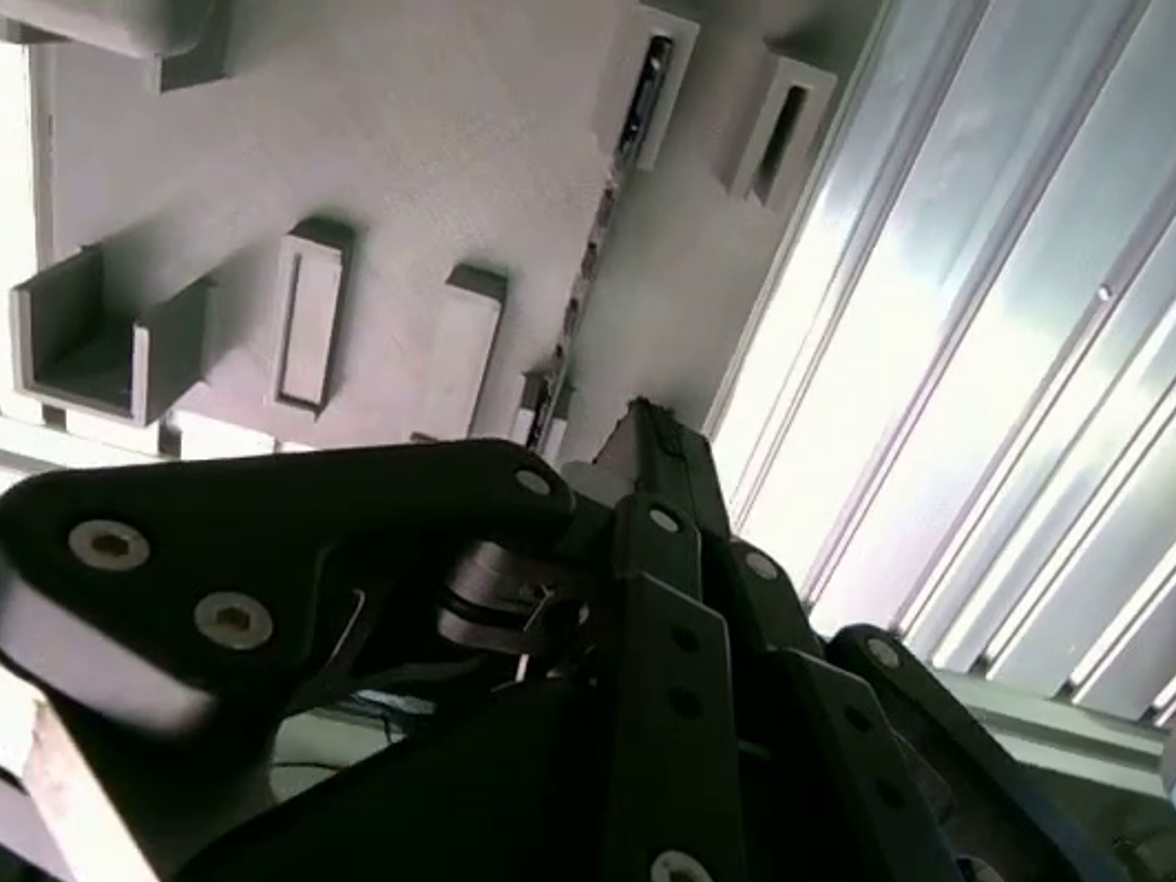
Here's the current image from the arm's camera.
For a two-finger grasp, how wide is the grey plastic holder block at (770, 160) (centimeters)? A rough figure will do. approx. 2 cm
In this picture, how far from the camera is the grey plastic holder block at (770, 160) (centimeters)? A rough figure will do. approx. 23 cm
